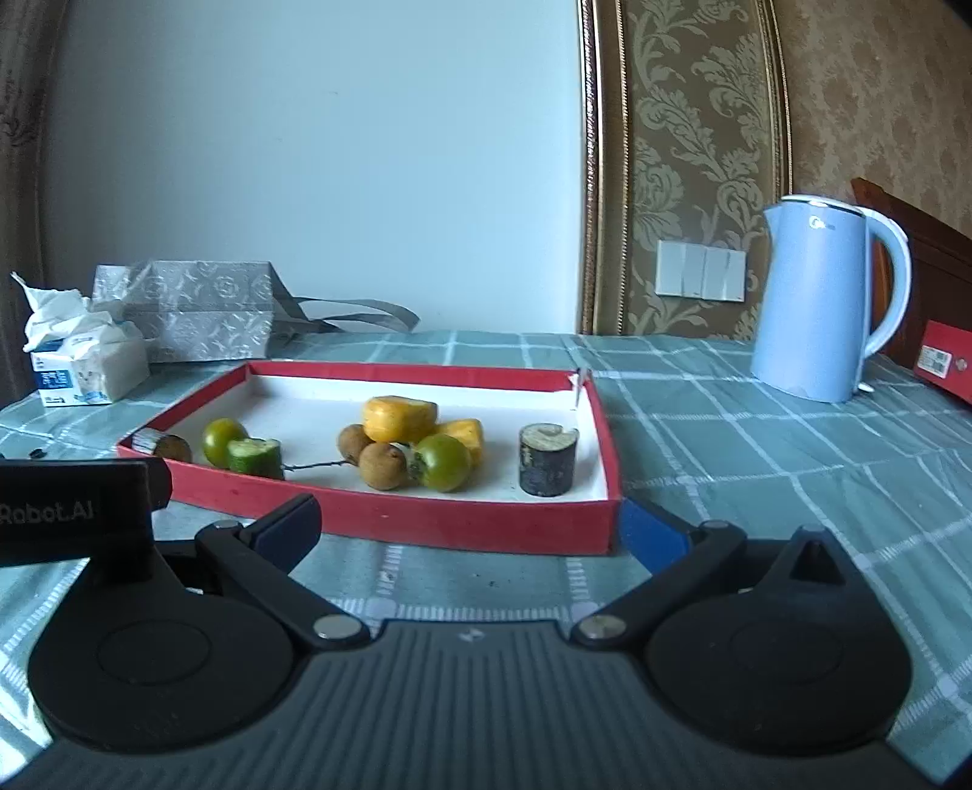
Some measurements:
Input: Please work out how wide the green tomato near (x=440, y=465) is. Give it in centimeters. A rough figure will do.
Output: 3 centimeters
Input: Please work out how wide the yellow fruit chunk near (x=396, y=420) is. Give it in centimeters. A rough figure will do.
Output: 3 centimeters
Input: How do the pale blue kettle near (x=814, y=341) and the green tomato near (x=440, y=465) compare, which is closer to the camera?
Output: the green tomato
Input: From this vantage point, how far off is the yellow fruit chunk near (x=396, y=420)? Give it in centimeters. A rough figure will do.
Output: 27 centimeters
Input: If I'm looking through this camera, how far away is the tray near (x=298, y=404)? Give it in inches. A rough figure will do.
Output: 15 inches
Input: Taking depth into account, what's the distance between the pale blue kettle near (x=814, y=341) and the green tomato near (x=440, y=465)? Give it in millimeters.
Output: 436 millimeters
